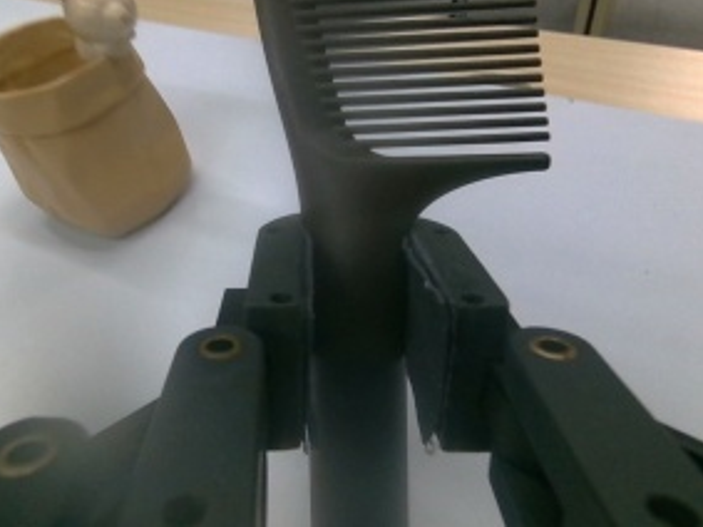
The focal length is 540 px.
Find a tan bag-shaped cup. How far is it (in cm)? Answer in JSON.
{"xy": [73, 110], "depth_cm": 20.7}
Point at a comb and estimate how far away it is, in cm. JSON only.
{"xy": [398, 11], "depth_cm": 8.0}
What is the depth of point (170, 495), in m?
0.048
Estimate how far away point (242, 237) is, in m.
0.237
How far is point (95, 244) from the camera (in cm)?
25.0
